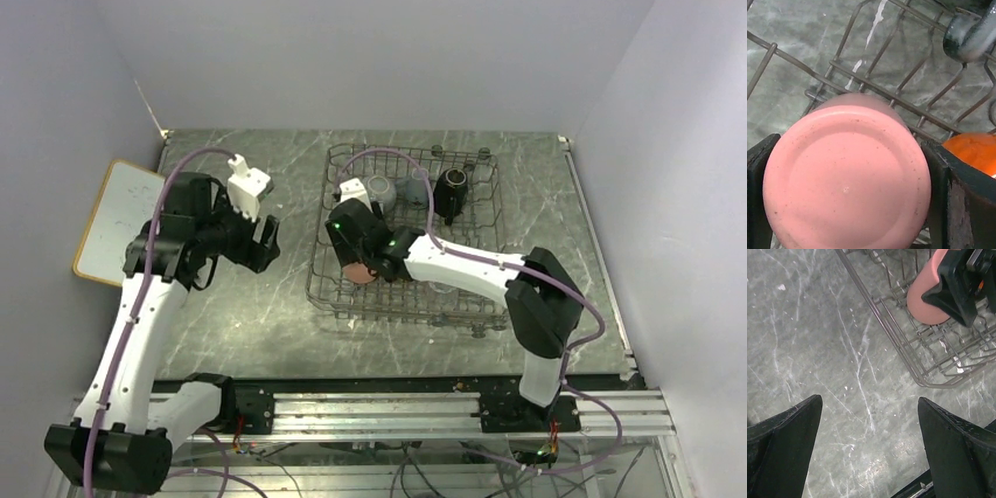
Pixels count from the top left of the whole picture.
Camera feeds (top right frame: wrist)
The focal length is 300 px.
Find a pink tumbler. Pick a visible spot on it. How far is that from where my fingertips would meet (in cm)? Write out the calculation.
Where the fingertips would meet: pixel (860, 141), depth ~ 14.9 cm
Pink tumbler: pixel (845, 201), depth ~ 10.5 cm
Forward = object depth - fingertip depth = 10.5 - 14.9 = -4.4 cm
Right of the fingertips ~ -0.4 cm
Down from the fingertips ~ 1.6 cm
Total distance = sqrt(forward**2 + right**2 + down**2) = sqrt((-4.4)**2 + (-0.4)**2 + 1.6**2) = 4.7 cm
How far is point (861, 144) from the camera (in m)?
0.105
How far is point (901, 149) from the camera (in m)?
0.105
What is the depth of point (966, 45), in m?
0.194
